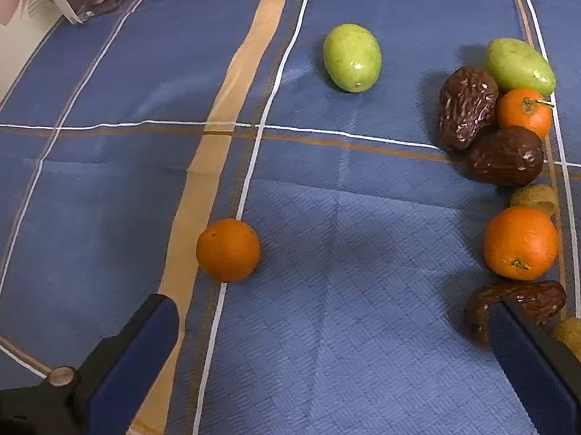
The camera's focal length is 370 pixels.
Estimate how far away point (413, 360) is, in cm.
16.8
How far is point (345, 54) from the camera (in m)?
0.227
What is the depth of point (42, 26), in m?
0.418
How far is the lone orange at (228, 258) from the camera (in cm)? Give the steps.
Real span ≈ 3.4 cm
Edge pixels: (228, 218), (228, 283)
Span in pixels = 283 - 218 = 65 px
Distance = focal length × real span / span in pixels = 370 × 3.4 / 65 = 19.4 cm
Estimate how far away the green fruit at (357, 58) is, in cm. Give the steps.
Real span ≈ 3.9 cm
Edge pixels: (322, 58), (381, 58)
Span in pixels = 381 - 322 = 59 px
Distance = focal length × real span / span in pixels = 370 × 3.9 / 59 = 24.5 cm
